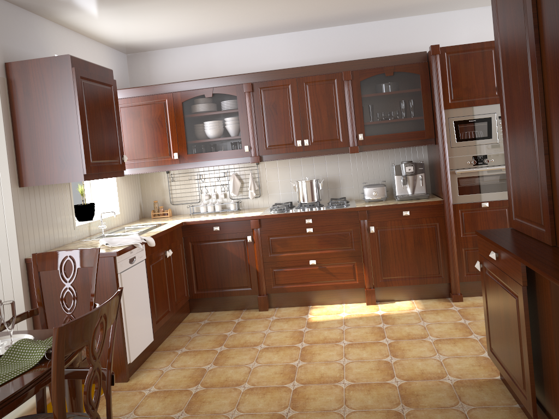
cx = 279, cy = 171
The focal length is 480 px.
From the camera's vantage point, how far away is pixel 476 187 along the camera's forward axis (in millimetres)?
3854

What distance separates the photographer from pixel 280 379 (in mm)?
2790

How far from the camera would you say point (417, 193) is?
4120mm

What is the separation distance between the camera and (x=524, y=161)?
7.32 ft

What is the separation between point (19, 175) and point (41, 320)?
44.0 inches

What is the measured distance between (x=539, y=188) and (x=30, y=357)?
2038 millimetres

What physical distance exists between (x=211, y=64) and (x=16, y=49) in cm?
188

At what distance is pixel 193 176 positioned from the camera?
15.6 feet

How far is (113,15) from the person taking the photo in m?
3.56

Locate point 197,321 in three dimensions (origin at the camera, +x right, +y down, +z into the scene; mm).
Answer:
(-677, 1242, 3975)

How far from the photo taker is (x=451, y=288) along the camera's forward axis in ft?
12.7

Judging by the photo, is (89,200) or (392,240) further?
(89,200)

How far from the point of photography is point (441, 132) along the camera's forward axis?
12.5 ft

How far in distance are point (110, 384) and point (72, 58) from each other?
7.09ft

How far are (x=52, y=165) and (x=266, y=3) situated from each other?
1897mm

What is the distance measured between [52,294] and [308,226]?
6.49 ft

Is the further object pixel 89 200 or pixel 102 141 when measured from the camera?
pixel 89 200

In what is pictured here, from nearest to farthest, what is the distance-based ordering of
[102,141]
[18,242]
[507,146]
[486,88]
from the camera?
[507,146], [18,242], [102,141], [486,88]

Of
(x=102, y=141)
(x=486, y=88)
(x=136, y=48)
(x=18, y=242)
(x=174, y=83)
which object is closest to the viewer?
(x=18, y=242)

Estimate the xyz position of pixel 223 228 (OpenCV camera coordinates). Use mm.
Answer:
(-479, 496, 4127)

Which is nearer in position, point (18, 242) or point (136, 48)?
point (18, 242)

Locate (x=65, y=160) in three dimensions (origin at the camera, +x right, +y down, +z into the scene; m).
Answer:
(-1.32, -0.06, 2.97)

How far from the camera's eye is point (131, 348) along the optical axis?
3024 millimetres
